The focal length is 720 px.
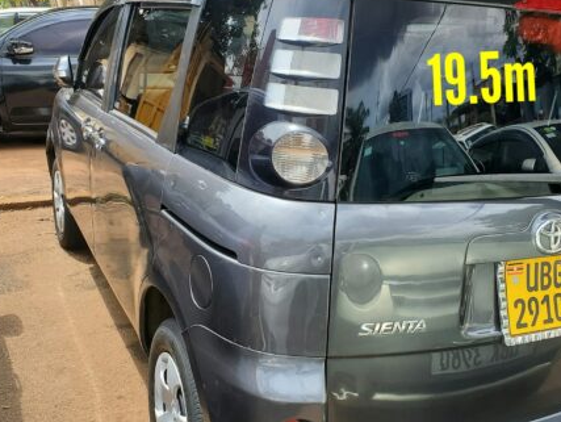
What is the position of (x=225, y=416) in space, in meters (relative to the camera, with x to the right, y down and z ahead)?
(-0.16, 0.58, 2.04)

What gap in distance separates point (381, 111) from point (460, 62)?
292 mm

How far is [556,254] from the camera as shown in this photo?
6.92 feet

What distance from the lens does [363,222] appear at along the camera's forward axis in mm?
1930

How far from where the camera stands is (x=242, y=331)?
198cm

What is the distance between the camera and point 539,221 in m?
2.09

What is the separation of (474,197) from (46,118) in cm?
761

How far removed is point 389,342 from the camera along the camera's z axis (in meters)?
1.98

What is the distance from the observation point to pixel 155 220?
102 inches

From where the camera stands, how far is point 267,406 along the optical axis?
6.36 ft

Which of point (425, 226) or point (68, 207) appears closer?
point (425, 226)

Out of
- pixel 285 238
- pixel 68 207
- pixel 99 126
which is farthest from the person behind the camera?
pixel 68 207

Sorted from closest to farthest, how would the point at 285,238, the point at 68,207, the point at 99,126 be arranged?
the point at 285,238 → the point at 99,126 → the point at 68,207

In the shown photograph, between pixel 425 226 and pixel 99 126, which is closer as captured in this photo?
pixel 425 226

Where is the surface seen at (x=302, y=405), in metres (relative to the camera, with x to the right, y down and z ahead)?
(0.06, 0.53, 1.94)

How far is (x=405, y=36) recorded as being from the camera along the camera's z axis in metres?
1.99

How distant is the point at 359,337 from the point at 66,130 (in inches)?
120

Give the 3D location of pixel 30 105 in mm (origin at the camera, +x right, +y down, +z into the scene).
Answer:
(-2925, -1229, 8748)

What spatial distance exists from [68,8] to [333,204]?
8102mm

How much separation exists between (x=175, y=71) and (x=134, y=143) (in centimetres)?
43

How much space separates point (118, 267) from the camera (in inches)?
131

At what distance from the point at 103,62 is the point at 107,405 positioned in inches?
73.4
